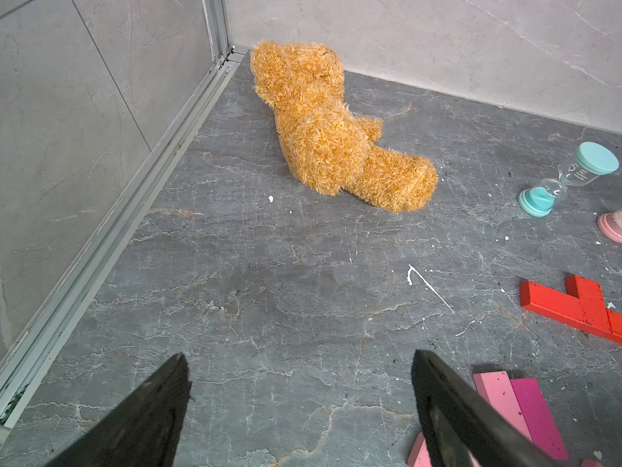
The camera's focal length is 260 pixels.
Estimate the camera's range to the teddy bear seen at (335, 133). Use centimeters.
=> 20.8 cm
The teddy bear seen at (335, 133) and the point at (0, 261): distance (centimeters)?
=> 35.3 cm
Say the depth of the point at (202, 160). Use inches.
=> 14.7 in
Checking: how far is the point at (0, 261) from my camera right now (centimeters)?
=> 25.3 cm
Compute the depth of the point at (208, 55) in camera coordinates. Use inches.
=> 20.3 in
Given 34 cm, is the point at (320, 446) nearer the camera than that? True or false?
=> true
